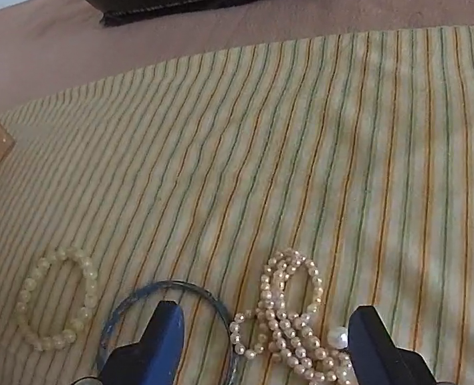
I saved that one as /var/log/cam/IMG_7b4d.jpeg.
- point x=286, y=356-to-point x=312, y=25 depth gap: 121 millimeters
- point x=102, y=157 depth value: 260 millimeters
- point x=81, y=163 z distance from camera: 265 millimeters
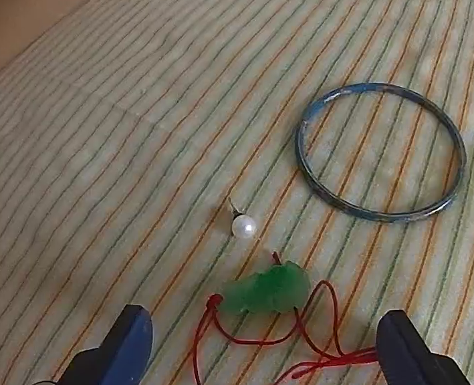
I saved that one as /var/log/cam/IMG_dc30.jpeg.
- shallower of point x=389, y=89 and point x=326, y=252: Point x=326, y=252
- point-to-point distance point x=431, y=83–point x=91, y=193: 161 millimeters
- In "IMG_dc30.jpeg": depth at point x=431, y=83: 174 millimeters
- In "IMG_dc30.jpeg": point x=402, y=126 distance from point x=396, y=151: 14 millimeters
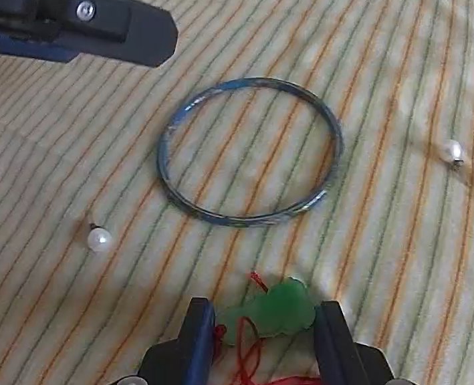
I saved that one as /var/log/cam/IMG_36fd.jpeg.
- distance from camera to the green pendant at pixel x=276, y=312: 118 millimeters
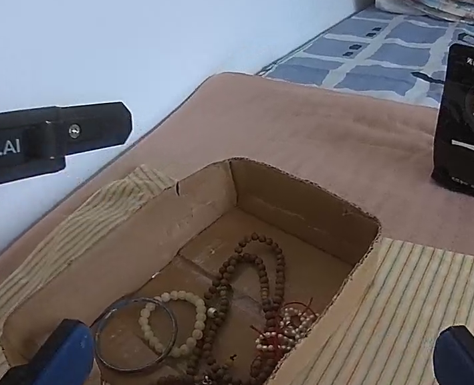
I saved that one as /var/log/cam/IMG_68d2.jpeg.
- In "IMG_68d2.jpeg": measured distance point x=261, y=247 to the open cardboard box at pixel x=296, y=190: 61 millimeters
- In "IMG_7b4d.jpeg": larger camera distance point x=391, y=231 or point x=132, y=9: Point x=132, y=9
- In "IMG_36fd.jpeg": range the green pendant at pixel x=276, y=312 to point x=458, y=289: 60 millimeters
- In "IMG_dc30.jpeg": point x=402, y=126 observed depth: 163 millimeters
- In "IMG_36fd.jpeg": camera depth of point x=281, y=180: 147 millimeters
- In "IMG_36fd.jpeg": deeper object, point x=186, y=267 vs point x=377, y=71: Point x=377, y=71
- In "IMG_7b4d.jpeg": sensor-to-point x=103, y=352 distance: 180 millimeters
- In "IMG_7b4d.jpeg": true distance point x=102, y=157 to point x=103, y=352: 130 millimeters
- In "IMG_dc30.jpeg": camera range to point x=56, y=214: 163 millimeters
